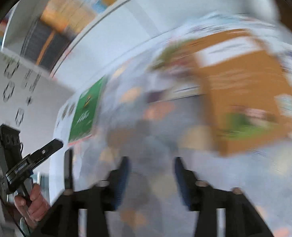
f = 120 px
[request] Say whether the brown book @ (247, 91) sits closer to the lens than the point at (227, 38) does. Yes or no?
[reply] yes
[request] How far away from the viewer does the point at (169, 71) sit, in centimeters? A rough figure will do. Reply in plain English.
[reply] The camera sees the point at (169, 71) at a depth of 23 centimeters.
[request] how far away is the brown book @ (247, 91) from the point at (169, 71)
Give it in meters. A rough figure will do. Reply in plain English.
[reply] As the crow flies, the point at (169, 71) to the brown book @ (247, 91) is 0.15 meters.
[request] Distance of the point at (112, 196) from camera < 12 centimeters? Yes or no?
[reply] yes
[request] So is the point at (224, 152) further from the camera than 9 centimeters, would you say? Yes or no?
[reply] yes
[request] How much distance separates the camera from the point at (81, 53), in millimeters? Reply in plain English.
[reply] The estimated depth of the point at (81, 53) from the camera is 393 millimeters.
